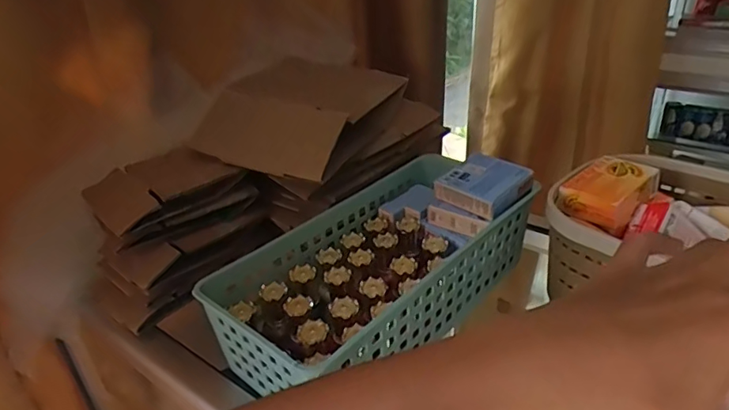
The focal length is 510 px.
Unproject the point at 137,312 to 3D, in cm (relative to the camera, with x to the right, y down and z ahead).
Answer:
(-20.4, 9.6, 45.5)

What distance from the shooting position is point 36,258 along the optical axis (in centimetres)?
59.3

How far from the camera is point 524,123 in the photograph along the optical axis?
3.577 feet

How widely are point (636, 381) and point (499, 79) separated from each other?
924mm

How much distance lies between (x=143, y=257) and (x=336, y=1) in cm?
44.3

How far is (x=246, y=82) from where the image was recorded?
0.570m

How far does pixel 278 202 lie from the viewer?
519 mm

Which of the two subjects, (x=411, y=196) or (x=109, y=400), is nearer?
(x=411, y=196)

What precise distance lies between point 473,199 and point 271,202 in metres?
0.204

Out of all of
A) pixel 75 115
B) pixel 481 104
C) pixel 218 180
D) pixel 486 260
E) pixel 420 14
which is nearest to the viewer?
pixel 486 260

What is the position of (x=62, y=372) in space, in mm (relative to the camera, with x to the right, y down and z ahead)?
(-346, 191, 581)

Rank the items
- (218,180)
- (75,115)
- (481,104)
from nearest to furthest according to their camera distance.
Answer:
(218,180) < (75,115) < (481,104)

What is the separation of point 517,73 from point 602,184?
26.14 inches

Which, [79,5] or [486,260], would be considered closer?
[486,260]

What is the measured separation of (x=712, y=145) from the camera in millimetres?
1543

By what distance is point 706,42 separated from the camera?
148.4 centimetres

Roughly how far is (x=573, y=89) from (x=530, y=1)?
24.1 cm

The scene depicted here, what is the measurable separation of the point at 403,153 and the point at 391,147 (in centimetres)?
1.8

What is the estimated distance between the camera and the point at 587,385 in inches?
7.22

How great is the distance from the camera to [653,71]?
1.272 metres

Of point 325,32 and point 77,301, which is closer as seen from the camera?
point 77,301

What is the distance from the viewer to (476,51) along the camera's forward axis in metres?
1.020

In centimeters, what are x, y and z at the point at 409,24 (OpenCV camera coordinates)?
(6.4, -25.3, 71.1)
